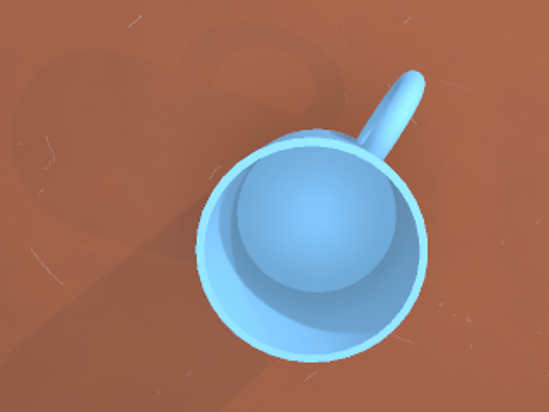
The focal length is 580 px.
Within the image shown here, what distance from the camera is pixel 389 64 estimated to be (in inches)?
10.80

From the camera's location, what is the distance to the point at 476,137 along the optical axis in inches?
10.86

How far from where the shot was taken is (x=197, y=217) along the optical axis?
29.6 centimetres

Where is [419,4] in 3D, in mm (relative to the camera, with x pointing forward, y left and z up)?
(268, -69, 95)

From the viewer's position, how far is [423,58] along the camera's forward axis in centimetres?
27.2

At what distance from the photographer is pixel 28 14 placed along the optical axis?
28.7cm

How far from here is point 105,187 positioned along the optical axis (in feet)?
0.978

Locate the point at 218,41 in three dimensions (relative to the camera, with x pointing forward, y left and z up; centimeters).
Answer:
(28.1, 2.6, 7.8)

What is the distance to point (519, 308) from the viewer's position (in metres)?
0.288

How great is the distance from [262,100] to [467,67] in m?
0.100

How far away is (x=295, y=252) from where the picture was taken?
0.290m
